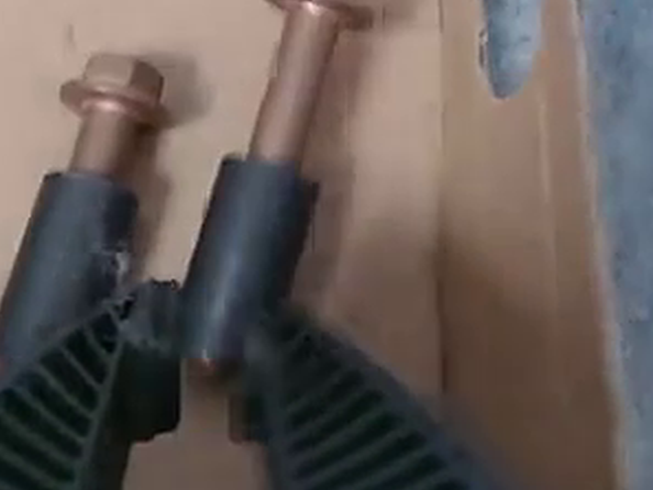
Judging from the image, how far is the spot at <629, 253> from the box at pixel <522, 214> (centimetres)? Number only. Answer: 5.3
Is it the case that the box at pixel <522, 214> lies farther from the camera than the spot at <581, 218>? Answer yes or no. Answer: Yes
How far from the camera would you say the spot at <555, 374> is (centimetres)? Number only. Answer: 13.3
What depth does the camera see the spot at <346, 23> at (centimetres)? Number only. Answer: 19.0
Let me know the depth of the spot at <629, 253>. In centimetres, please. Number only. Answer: 19.1
